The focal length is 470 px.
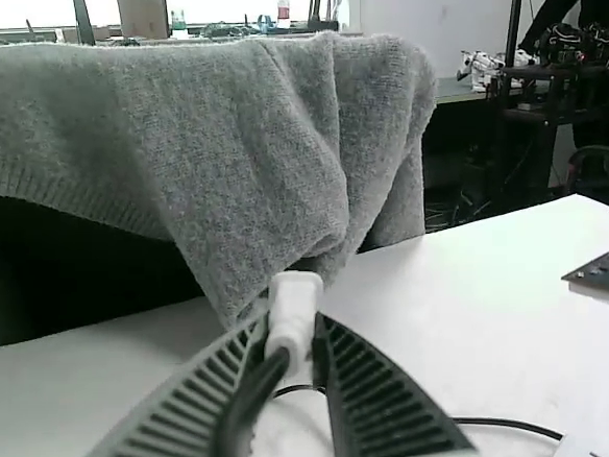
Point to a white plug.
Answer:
(292, 298)

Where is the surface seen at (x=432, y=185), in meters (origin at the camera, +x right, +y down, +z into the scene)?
(0.584, -0.198, 2.148)

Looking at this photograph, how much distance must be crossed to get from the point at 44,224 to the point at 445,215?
1916mm

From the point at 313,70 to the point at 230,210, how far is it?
129mm

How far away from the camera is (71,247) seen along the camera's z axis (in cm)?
45.5

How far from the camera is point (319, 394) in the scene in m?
0.36

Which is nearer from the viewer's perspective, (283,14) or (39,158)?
(39,158)

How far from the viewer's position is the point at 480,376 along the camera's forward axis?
1.192 feet

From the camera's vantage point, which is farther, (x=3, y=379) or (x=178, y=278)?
(x=178, y=278)

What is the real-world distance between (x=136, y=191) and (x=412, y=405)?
0.38 meters

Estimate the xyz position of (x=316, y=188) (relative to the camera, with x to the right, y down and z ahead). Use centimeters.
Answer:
(0.9, -3.1, 36.3)

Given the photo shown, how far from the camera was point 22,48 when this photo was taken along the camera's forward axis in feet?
1.17

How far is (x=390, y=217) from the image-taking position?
54.9 centimetres

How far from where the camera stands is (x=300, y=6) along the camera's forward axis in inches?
82.11

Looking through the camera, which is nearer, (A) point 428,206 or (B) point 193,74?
(B) point 193,74

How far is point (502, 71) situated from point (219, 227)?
5.276 feet

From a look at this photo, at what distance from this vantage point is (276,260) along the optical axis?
36.4cm

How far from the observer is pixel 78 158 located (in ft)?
1.28
